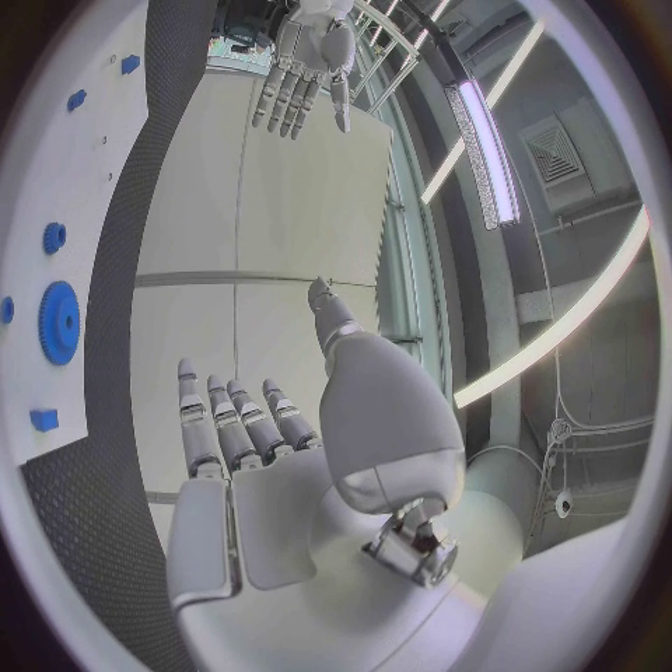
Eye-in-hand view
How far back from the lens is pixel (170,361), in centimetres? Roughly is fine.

The camera is 61 centimetres from pixel (170,361).

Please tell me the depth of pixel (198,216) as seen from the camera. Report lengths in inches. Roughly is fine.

I'd say 27 inches.

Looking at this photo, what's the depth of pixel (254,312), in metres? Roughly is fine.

Around 0.79 metres.

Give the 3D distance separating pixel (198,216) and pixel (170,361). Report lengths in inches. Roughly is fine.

Somewhere around 21 inches.

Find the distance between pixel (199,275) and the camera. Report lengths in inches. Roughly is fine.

Pixel (199,275) sits about 27 inches away.

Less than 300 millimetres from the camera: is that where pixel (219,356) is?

No.

